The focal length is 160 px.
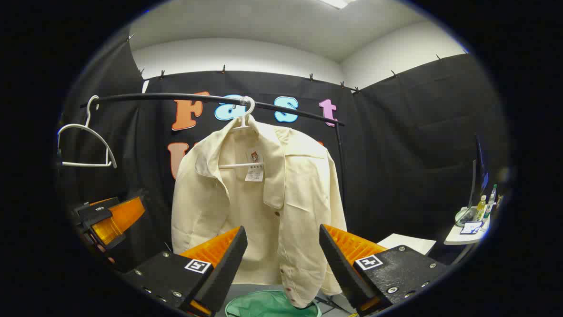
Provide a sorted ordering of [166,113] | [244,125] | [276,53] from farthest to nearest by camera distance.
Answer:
[276,53], [166,113], [244,125]

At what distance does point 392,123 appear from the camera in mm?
1164

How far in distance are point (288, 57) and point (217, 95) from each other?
1.66 m

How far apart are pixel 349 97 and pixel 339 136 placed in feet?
4.13

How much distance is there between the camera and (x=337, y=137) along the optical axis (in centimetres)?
56.5

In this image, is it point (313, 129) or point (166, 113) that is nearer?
point (166, 113)

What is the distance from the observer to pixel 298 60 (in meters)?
1.98

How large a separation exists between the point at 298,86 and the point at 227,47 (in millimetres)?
1461

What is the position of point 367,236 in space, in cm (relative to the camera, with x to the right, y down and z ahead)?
(90.1, 92.0, 119.2)

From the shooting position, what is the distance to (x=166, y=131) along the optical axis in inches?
32.63

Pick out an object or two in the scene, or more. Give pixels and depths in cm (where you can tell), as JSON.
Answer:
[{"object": "black rail", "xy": [202, 97], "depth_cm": 31.3}, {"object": "cream shirt", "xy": [259, 197]}, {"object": "empty white hanger", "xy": [85, 141]}, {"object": "green laundry hamper", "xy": [271, 309]}]

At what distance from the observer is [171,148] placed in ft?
2.76

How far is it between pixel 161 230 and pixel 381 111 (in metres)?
2.29

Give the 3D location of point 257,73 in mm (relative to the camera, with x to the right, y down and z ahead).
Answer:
(-211, -853, 1143)

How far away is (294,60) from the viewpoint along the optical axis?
1952 mm

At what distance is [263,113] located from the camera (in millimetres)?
1098

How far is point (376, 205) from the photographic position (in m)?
1.22

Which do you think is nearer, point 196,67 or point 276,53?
point 196,67
